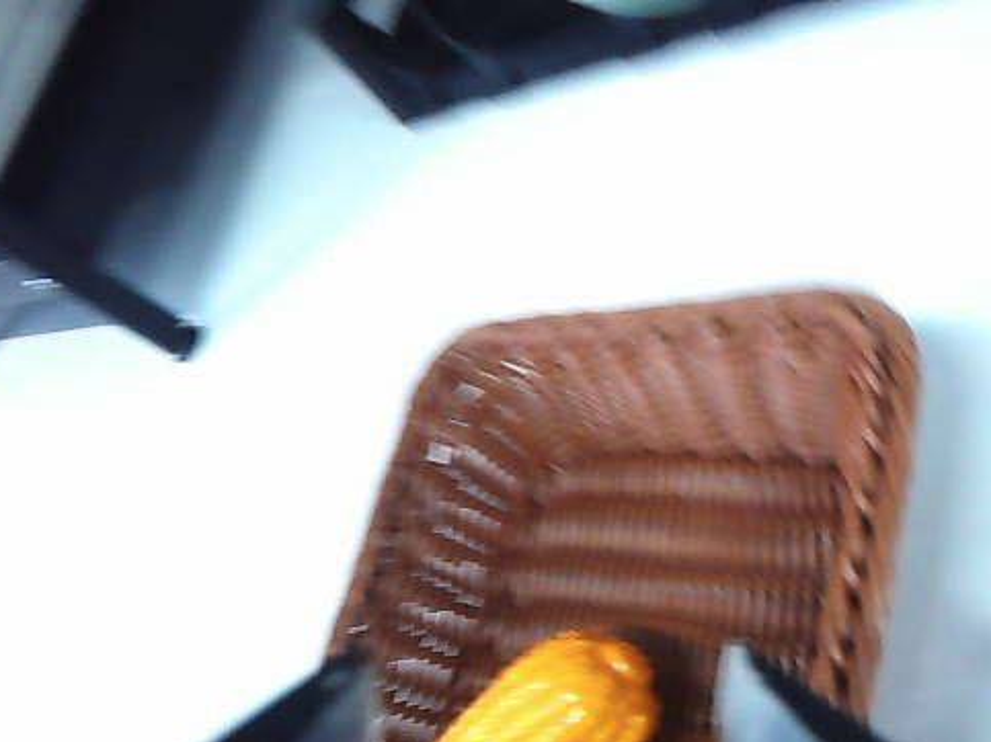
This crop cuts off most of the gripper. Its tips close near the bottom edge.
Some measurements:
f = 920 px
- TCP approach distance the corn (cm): 12.6
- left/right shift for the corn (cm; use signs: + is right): 0.2
